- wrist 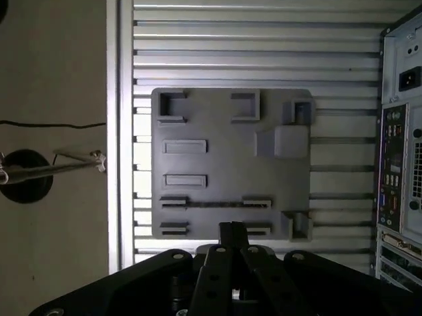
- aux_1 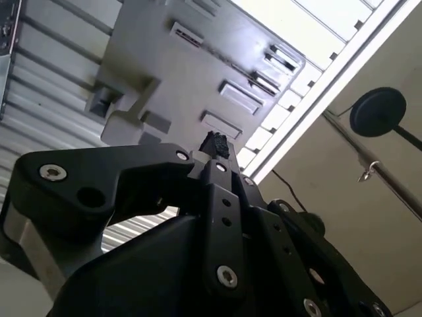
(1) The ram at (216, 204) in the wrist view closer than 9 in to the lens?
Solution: No.
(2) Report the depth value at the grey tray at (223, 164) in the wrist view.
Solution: Approx. 14.1 in.
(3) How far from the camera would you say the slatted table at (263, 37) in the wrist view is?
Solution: Approx. 14.2 in.
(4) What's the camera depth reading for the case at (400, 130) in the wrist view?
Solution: Approx. 12.6 in.
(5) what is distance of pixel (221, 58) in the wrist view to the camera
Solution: Approx. 14.2 in.
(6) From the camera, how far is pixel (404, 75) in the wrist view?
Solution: Approx. 13.0 in.
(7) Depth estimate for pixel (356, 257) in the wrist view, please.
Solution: Approx. 14.7 in.
